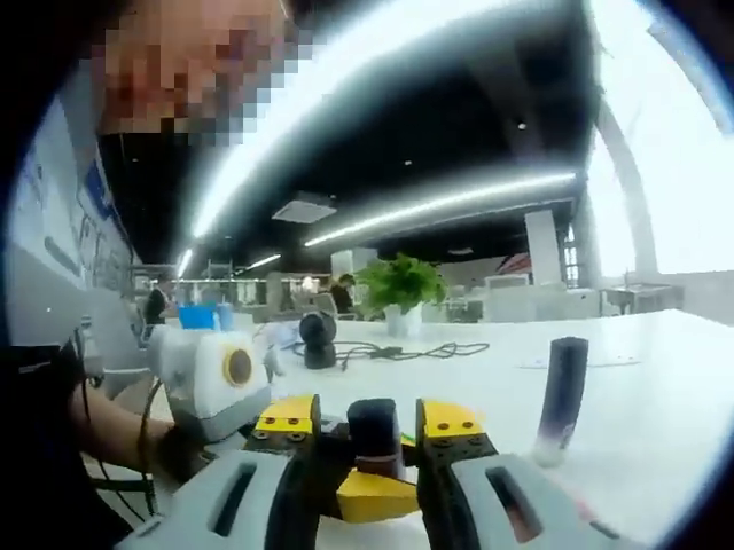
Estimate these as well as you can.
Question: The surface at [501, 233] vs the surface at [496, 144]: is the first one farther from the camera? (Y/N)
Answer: Y

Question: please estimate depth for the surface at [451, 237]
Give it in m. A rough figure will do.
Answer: About 5.1 m

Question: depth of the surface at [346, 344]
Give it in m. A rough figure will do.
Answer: About 0.8 m

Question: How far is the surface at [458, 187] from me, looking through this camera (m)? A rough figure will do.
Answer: About 3.5 m

